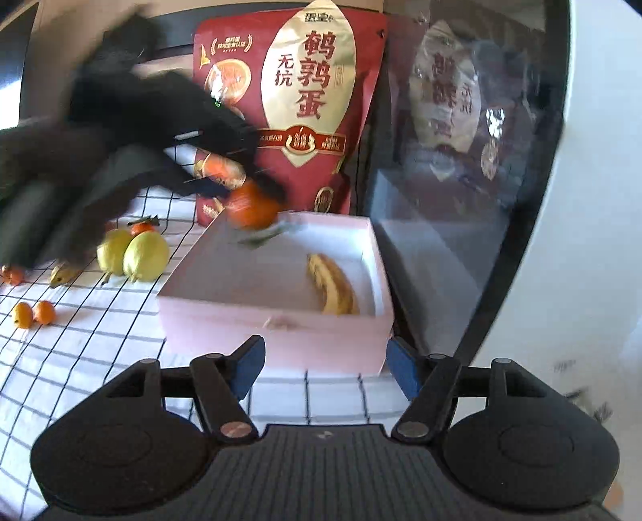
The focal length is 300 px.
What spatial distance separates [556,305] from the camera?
0.128 metres

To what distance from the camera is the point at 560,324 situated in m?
0.136

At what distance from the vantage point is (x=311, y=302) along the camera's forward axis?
13.12 inches

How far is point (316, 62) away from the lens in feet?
1.064

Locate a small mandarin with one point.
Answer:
(142, 228)

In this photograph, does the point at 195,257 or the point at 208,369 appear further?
the point at 195,257

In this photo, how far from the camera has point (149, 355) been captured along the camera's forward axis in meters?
0.242

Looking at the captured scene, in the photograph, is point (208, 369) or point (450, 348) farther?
point (450, 348)

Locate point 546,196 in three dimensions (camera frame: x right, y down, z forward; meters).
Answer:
(0.095, -0.028, 0.099)

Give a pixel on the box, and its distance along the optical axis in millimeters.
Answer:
(277, 335), 234 millimeters

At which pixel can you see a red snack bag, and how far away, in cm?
(297, 112), 35.1 cm

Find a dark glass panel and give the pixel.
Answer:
[462, 181]

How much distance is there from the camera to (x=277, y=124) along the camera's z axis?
1.180 ft

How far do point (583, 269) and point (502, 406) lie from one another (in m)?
0.118

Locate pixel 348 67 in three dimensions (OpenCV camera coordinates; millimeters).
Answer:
(34, -249, 330)

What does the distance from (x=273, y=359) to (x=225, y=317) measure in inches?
2.25

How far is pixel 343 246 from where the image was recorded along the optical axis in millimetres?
403

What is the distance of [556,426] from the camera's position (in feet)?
0.144

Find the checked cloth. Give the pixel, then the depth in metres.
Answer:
[80,362], 0.215 metres

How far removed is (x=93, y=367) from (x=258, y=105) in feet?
1.189

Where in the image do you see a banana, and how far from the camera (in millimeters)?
(332, 289), 303 millimeters

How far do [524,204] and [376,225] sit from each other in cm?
29.9

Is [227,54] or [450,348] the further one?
[227,54]
